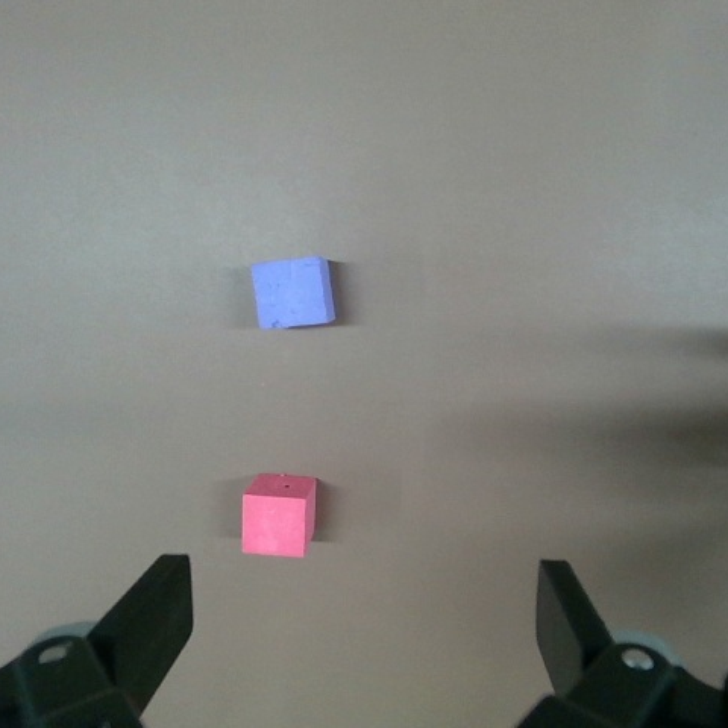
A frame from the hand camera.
[request] Is the purple-blue block at column 294, row 294 left or right of the fingertips from this viewpoint?
[reply] left
[request] Along the image's horizontal axis, which side of the jaws does the pinkish-red block at column 278, row 501 fall on?
[reply] left
[request] Direction in the image for moving the pinkish-red block at column 278, row 501 to the purple-blue block at column 294, row 294? Answer up or down.
[reply] up
